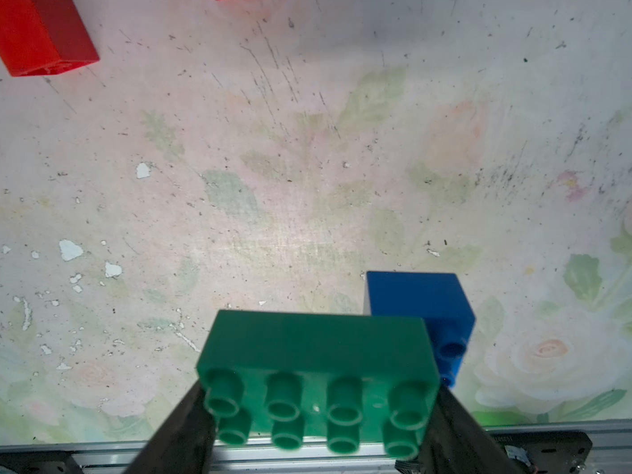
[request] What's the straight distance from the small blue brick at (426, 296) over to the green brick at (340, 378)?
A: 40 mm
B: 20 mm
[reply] A
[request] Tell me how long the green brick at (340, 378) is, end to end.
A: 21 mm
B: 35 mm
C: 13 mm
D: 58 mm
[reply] D
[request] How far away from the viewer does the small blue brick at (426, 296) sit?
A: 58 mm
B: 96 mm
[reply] B
